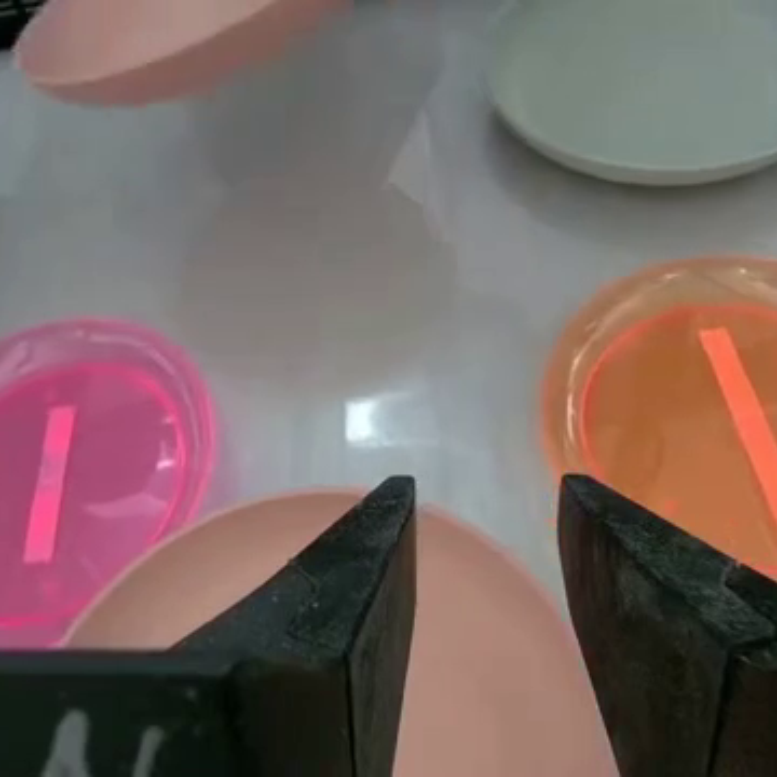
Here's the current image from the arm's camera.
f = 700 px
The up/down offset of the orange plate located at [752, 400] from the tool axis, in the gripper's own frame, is 0.043 metres down.
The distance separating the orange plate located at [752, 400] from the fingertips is 0.212 metres.
